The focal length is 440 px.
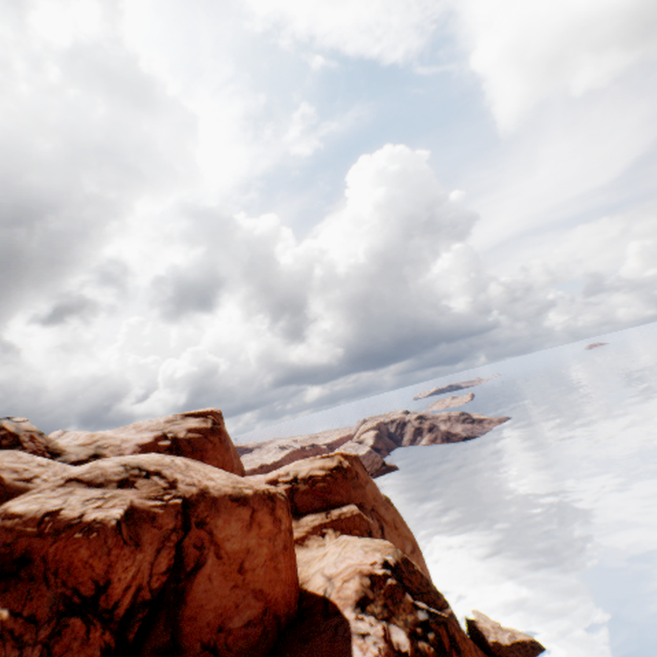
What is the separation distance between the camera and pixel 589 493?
244 ft

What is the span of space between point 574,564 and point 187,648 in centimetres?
4899

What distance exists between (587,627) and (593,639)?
1817 millimetres

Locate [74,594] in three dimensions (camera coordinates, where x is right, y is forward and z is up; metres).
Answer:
(-11.30, 18.78, -11.82)

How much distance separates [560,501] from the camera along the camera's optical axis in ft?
243

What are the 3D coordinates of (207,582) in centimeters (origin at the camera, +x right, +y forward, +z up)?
(-681, 2409, -1405)

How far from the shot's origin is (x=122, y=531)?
825 inches

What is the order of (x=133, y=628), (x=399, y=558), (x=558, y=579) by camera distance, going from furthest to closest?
(x=558, y=579) → (x=399, y=558) → (x=133, y=628)

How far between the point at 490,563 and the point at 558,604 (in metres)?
12.4

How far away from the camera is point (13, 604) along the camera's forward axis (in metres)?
17.3

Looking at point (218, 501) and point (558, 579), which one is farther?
point (558, 579)

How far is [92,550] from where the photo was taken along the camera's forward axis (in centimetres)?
1946

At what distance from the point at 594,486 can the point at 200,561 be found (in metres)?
73.5

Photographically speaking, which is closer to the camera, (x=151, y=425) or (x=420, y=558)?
(x=151, y=425)

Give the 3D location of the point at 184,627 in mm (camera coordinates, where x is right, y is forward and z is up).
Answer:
(-7628, 22670, -15592)

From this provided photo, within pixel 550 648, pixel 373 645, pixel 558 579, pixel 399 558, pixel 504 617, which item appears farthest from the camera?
pixel 558 579

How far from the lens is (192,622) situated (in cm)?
2300

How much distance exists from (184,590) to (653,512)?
64.3 metres

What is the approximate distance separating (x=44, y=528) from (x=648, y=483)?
82.0 metres

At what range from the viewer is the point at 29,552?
62.8 feet

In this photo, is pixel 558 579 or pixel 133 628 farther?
pixel 558 579

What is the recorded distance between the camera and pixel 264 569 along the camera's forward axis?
2649cm

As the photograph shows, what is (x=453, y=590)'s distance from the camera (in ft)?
181
